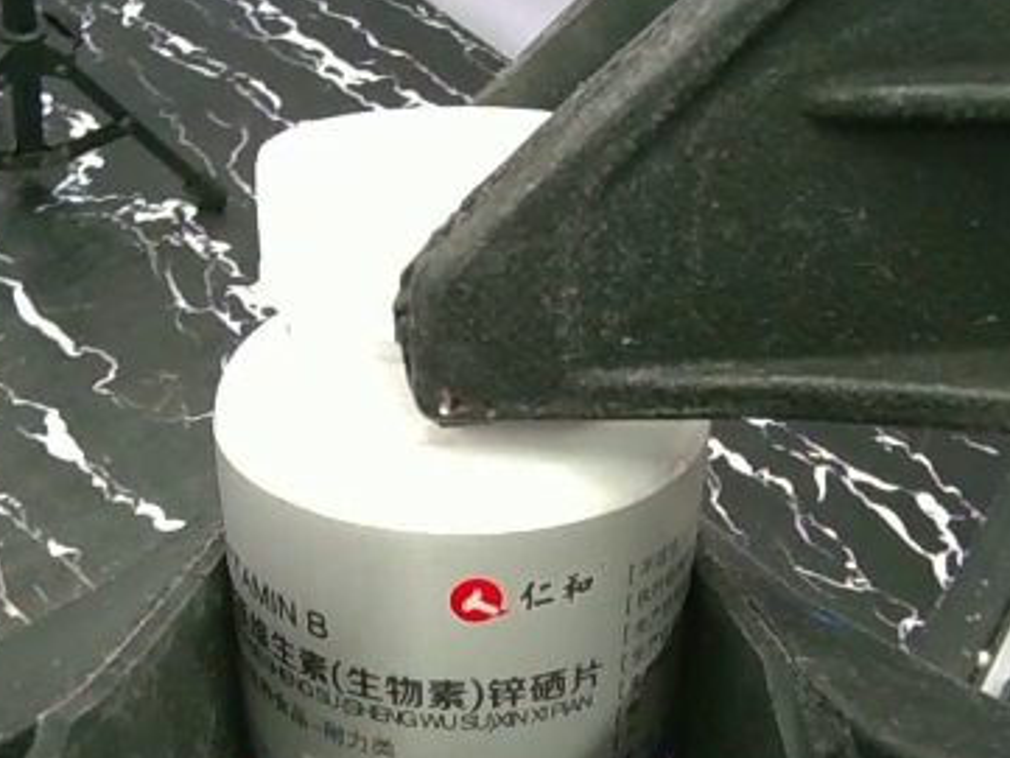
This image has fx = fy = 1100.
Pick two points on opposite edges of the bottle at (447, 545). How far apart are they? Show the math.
Real span: about 4.7 cm
Endpoints: (230, 567), (698, 520)
Span in the image = sqrt((698 - 230)^2 + (567 - 520)^2) = 470 px
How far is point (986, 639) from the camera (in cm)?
54.6
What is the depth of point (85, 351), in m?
0.51
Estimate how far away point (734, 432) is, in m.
0.58
